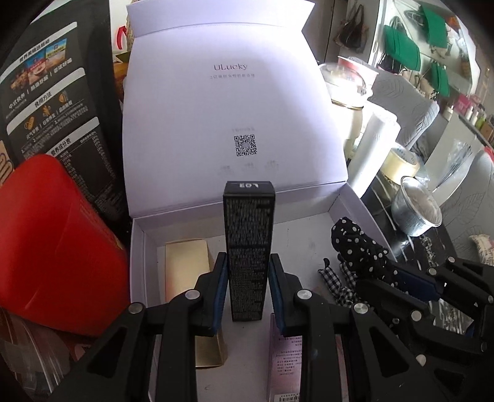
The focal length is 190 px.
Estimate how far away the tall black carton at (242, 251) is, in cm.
10.4
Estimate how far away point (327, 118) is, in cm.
17.6
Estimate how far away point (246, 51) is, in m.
0.15
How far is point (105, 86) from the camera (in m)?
0.10
